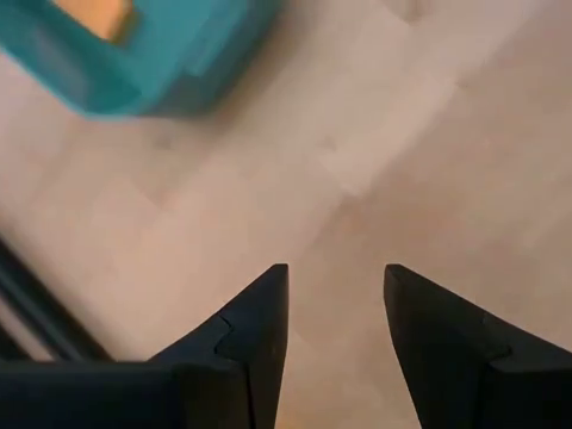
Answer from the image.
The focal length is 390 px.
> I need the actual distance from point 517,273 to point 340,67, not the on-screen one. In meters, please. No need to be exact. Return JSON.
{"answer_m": 0.16}
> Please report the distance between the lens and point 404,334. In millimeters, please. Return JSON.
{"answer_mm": 87}
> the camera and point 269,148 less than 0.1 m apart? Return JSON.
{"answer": false}
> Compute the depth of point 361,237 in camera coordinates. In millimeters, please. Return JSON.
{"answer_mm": 242}
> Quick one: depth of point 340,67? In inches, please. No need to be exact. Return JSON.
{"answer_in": 9}
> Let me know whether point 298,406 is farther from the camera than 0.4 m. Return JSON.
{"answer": false}
